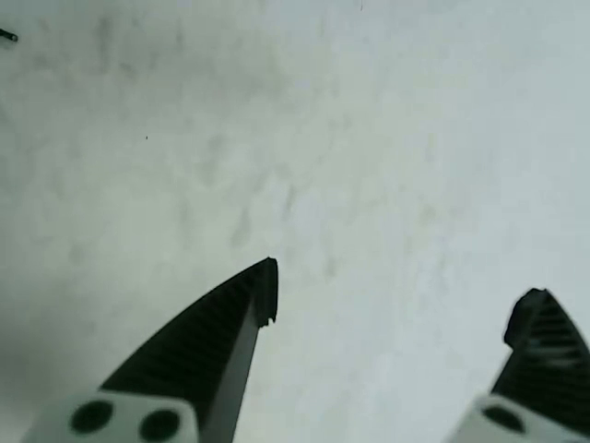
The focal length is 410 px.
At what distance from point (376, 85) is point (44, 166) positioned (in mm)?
186

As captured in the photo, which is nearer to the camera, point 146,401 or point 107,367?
point 146,401

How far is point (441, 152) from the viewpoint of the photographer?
24.0 centimetres

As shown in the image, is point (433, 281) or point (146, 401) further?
point (433, 281)

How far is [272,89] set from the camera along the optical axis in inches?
8.97

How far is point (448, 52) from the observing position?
232 millimetres

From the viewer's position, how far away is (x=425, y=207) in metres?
0.245

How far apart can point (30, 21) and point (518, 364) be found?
0.853 feet

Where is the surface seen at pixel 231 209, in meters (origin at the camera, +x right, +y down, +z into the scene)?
(-0.040, -0.007, 0.236)

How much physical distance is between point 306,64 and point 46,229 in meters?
0.169

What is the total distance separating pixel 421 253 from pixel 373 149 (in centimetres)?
6.9

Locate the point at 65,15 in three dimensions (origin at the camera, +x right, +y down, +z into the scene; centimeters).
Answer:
(-12.2, -10.6, 21.4)

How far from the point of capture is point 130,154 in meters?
0.227

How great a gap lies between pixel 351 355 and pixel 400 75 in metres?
0.168

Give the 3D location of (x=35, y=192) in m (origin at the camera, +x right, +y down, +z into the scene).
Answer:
(-0.145, -0.016, 0.226)

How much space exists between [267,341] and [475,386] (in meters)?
0.136

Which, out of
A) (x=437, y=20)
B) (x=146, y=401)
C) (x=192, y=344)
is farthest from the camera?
(x=437, y=20)

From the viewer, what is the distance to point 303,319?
25.0 centimetres

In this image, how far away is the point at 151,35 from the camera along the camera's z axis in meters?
0.219

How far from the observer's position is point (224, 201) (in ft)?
0.772

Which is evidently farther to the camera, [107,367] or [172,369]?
[107,367]

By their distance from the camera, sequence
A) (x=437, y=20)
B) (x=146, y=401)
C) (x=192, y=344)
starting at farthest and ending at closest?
(x=437, y=20)
(x=192, y=344)
(x=146, y=401)

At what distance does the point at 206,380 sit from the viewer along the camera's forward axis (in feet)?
0.278
